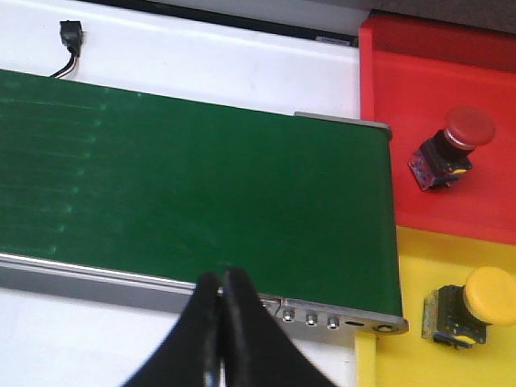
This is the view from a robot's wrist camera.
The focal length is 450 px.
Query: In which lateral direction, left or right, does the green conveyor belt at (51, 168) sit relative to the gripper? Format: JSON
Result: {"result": "left"}
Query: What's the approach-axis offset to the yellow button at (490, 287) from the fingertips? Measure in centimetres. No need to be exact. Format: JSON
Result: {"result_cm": 15}
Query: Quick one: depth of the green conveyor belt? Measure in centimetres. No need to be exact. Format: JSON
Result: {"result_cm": 31}
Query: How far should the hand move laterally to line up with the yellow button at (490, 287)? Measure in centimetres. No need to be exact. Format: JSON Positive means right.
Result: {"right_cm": 17}
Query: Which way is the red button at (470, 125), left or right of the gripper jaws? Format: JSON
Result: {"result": "right"}
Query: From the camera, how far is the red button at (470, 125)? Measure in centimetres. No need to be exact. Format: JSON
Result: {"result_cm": 36}
